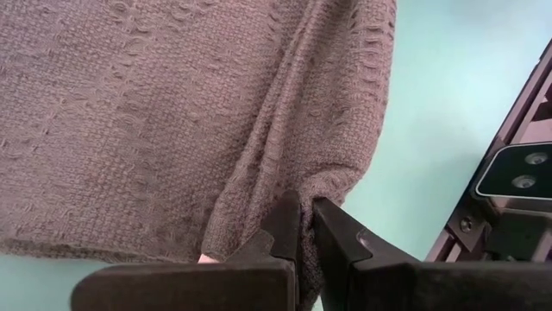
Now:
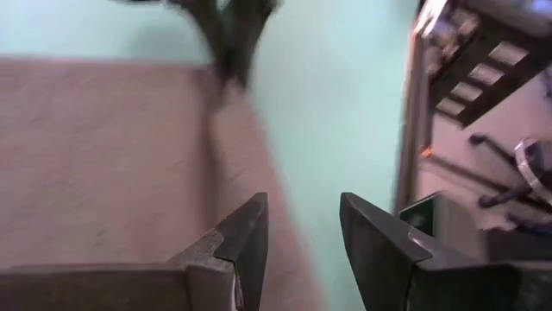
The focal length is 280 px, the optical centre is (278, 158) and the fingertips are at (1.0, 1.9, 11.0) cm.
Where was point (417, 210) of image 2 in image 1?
[534, 149]
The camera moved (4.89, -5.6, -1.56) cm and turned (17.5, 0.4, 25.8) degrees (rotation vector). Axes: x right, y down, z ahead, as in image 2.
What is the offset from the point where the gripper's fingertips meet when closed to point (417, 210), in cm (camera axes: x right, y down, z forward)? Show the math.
Match in image 1: (534, 149)
Lens distortion: small
Without the rotation = (534, 149) rotated by (-17.5, -0.4, -25.8) degrees = (514, 124)
Shift in x = 514 − 417 = 97 px
Pixels from centre = 514 − 278 = 236 px
Depth = (focal length × move right − pixels from centre × move ahead) / shift = (280 × 4.89 − 236 × (-1.56)) / 97 = (1369.2 − (-368.16)) / 97 = 1737.36 / 97 = 17.9 cm
Right of the camera = (x − centre x) × depth / focal length = (417 − 278) × 17.9 / 280 = 8.9 cm
Down from the camera = (y − centre y) × depth / focal length = (210 − 158) × 17.9 / 280 = 3.3 cm
Offset = (right, down, depth) − fingertips = (8.9, 3.3, 17.9) − (1.0, 1.9, 11.0) = (7.9, 1.4, 6.9) cm
If I closed now, would that point be between the fingertips? no
